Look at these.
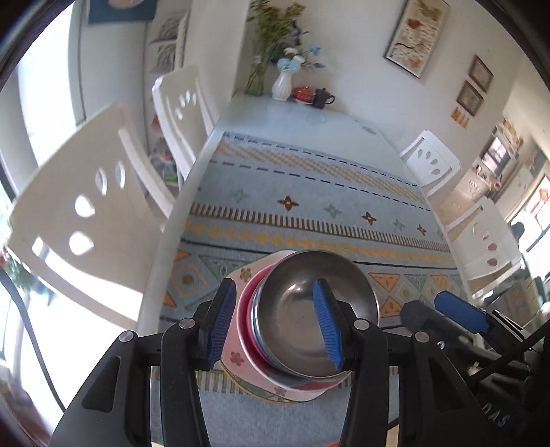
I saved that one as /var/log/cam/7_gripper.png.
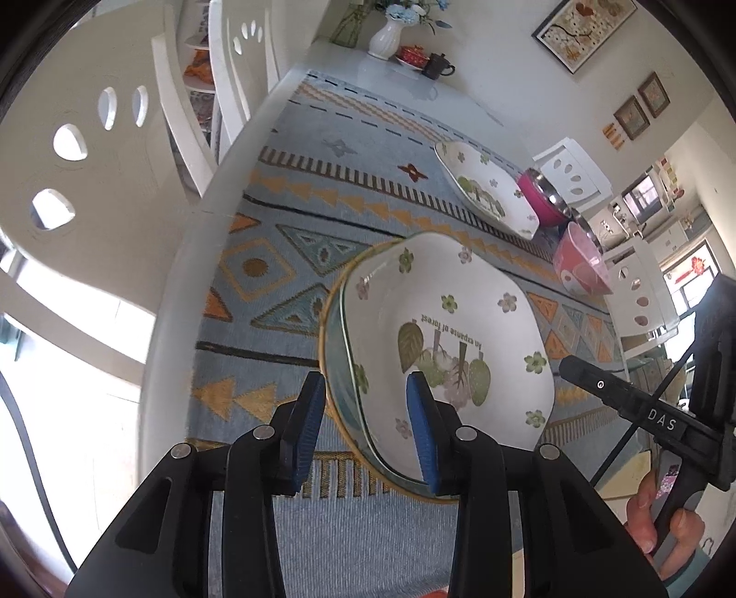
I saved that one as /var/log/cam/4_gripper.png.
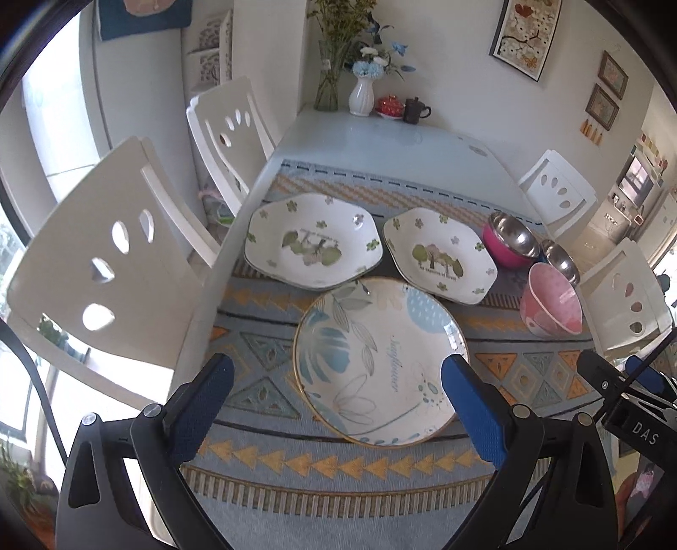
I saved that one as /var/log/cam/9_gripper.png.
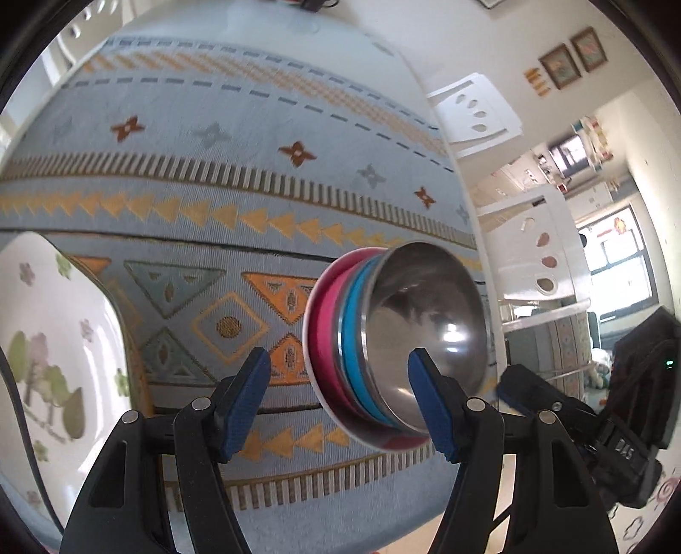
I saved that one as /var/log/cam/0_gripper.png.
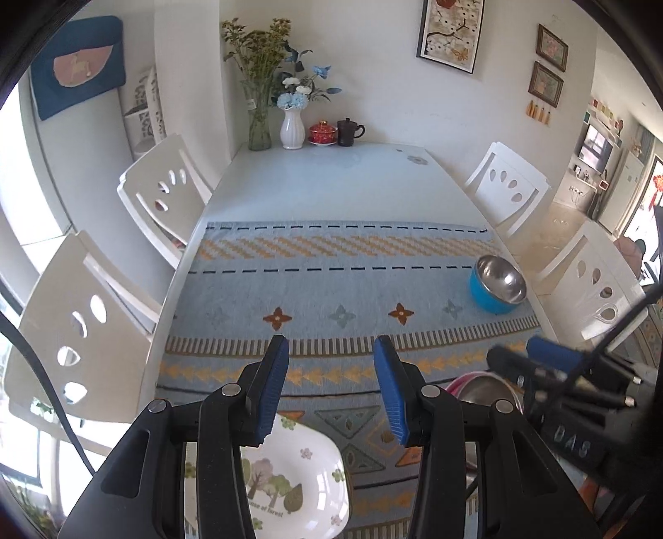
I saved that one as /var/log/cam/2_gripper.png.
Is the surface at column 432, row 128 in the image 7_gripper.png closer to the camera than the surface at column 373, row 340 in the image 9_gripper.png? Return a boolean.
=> False
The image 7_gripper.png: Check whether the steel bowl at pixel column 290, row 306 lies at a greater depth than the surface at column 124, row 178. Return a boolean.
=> False
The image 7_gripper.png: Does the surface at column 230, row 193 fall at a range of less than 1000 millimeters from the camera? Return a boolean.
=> True
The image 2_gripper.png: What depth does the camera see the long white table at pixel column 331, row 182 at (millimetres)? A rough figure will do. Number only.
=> 687
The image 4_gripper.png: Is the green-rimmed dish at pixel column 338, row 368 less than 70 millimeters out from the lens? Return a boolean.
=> False
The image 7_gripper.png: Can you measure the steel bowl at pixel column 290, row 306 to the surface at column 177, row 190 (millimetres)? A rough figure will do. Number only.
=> 1263
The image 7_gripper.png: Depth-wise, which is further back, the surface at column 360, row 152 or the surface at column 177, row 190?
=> surface at column 177, row 190
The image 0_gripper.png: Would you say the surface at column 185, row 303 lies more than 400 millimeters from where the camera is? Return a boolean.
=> False
